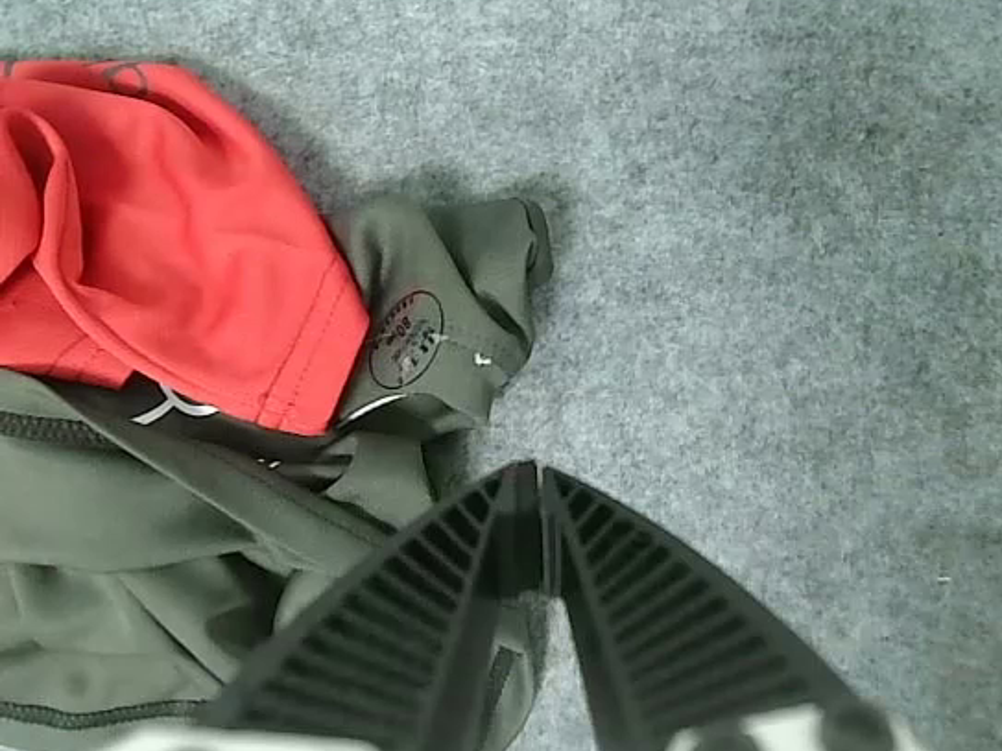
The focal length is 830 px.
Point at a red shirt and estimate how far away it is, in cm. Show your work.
Location: (170, 257)
Edges: (183, 71), (183, 392)
Span in the image = 392 - 71 = 321 px
Physical span ~ 9.6 cm
Distance from the camera = focal length * physical span / span in the image = 830 * 9.6 / 321 = 24.8 cm
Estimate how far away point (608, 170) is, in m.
0.258
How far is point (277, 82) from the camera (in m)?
0.264
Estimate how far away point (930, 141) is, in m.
0.251
